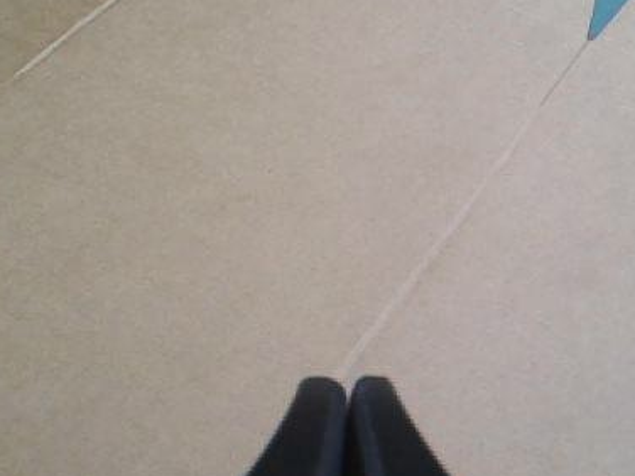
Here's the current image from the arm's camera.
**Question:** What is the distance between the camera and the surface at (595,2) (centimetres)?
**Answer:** 36 cm.

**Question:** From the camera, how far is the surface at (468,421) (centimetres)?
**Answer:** Roughly 26 cm.

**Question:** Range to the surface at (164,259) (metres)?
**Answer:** Looks like 0.30 m.

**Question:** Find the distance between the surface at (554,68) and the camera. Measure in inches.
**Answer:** It's 13 in away.

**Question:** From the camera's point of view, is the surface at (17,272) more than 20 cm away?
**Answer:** Yes

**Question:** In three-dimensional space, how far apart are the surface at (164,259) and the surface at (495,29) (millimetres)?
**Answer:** Around 173 mm.

